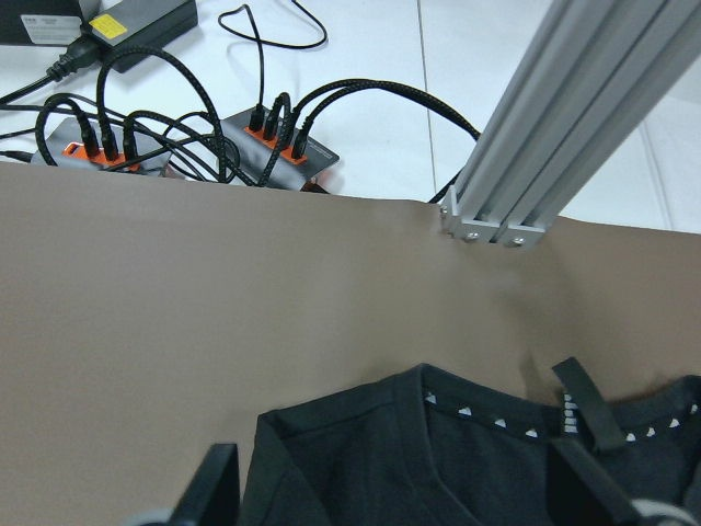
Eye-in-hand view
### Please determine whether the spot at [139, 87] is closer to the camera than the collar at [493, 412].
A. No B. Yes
A

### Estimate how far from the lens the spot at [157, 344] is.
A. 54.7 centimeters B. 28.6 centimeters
B

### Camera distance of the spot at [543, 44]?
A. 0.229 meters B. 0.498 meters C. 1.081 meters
A

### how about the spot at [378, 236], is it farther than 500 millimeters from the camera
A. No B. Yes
A

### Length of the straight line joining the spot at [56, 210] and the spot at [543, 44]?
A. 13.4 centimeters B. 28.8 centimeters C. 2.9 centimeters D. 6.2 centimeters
B

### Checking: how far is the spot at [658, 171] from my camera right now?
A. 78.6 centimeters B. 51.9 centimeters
B

